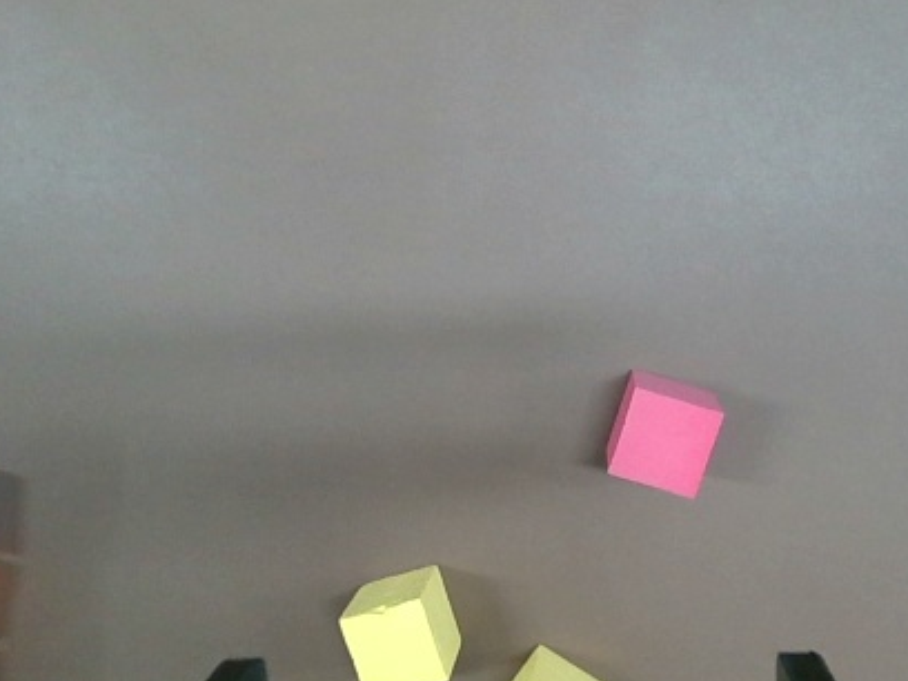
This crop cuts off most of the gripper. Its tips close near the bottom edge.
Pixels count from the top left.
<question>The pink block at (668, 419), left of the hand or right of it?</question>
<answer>Right.</answer>
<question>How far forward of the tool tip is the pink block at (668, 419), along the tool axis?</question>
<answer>376 mm.</answer>
